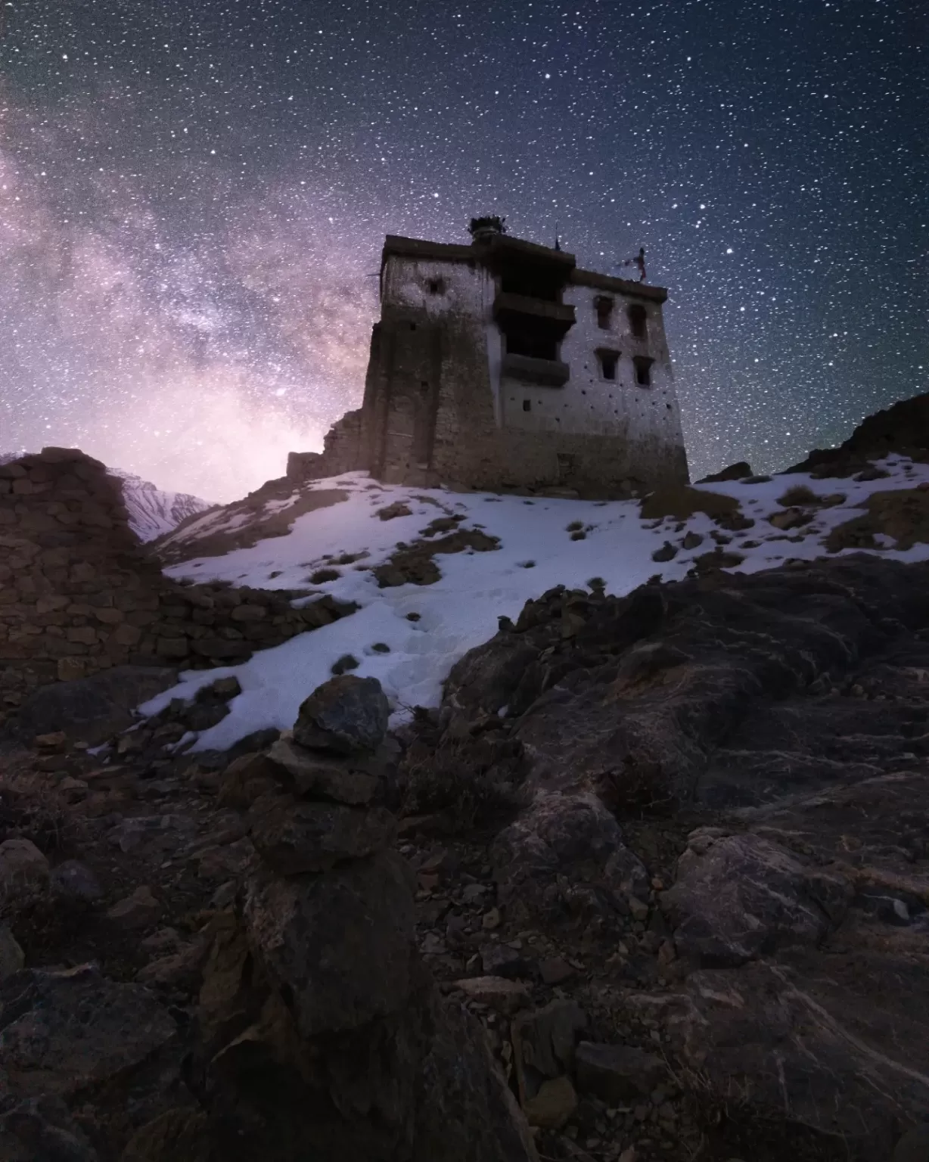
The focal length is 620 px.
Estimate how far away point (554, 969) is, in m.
3.457
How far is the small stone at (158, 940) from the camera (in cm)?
369.3
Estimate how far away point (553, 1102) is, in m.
2.693
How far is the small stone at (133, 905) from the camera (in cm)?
397.5
